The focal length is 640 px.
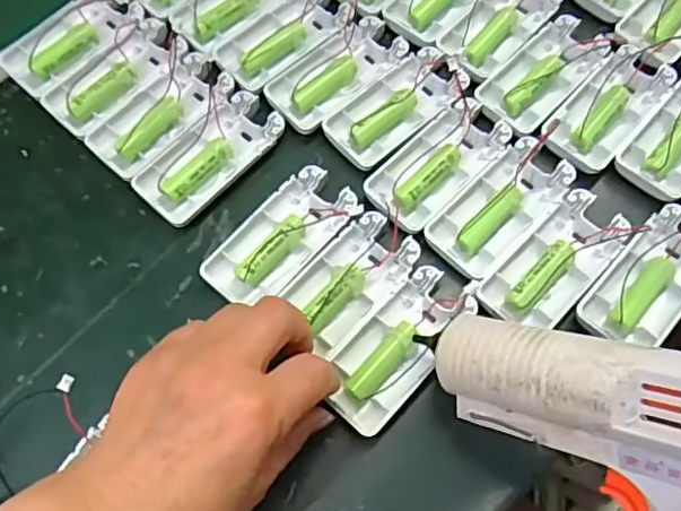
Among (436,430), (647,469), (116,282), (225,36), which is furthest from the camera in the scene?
(225,36)

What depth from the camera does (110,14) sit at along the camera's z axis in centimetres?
45.2

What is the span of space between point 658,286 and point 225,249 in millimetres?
247

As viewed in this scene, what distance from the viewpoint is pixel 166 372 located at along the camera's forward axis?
27.8 cm

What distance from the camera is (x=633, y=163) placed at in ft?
1.265

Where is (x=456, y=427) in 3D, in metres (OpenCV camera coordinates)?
(0.062, 0.092, 0.340)

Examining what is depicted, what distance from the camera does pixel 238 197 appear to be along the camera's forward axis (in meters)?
0.400

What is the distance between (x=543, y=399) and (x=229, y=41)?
1.006 feet

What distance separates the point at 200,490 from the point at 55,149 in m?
0.261

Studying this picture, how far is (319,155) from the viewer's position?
40.7 cm

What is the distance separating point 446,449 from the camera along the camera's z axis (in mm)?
342

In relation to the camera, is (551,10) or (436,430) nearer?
(436,430)

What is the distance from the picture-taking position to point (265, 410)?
10.43 inches

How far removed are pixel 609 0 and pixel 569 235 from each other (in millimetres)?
177

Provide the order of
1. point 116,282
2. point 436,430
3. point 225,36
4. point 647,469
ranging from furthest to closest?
point 225,36
point 116,282
point 436,430
point 647,469

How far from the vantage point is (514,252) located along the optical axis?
36.3 centimetres

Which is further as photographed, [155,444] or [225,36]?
[225,36]

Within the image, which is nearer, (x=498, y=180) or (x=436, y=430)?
(x=436, y=430)

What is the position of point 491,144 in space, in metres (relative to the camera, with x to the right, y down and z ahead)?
(0.094, -0.069, 0.396)

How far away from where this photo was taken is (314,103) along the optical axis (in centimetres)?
41.1

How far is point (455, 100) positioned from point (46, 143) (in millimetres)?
263

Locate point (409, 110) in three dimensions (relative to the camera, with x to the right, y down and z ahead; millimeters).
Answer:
(44, -92, 404)

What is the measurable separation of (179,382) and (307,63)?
23.5cm
